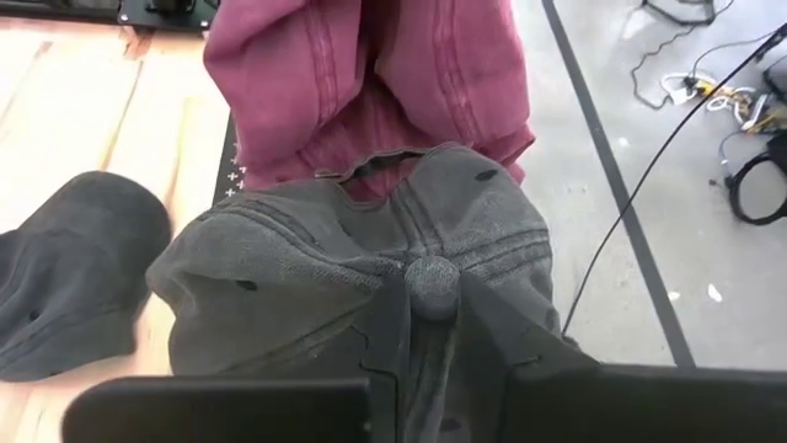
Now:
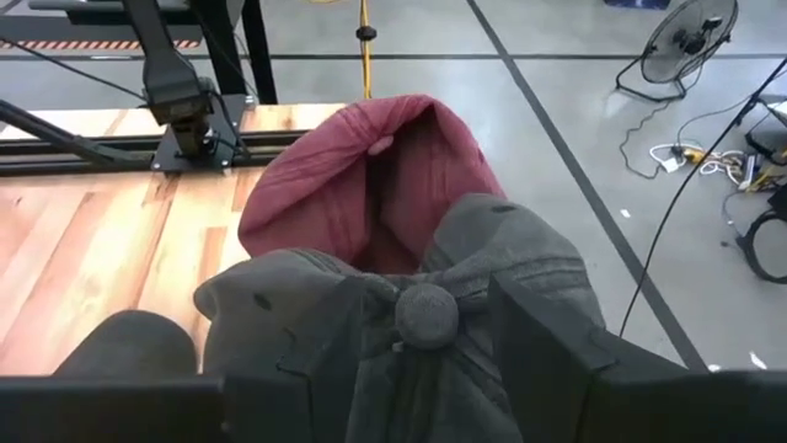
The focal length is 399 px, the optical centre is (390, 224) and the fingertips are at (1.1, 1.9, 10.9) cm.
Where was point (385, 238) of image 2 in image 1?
[379, 88]
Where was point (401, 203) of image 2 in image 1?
[404, 60]
